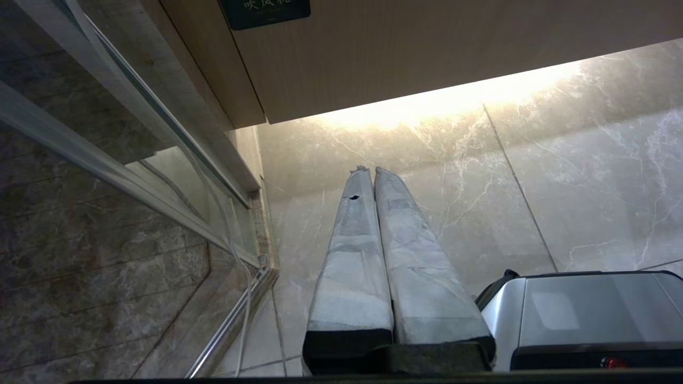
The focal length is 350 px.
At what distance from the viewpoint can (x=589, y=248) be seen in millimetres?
741

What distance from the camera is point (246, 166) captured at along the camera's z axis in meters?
0.651

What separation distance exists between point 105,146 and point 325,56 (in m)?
0.330

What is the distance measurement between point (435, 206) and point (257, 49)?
506 mm

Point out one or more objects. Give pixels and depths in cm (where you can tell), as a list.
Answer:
- drawer (427, 54): 55.1 cm
- glass panel (107, 176)
- thin white cord (247, 307)
- small dark label (265, 11)

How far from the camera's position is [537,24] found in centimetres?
54.5

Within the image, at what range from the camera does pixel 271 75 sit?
1.696ft

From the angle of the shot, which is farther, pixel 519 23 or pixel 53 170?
pixel 53 170

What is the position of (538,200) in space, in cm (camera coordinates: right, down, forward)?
(44.6, 0.6, 78.3)

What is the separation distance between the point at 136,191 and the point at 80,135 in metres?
0.063

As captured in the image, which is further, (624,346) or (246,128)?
(246,128)

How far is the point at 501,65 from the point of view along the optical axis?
2.047 feet

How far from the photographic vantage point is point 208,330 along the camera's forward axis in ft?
2.207

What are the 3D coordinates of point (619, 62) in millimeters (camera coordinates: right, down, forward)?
(727, -353, 898)

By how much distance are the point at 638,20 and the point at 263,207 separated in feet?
2.540

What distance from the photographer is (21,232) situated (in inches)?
30.07

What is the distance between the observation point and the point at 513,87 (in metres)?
0.892

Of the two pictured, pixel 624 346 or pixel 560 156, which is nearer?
pixel 624 346
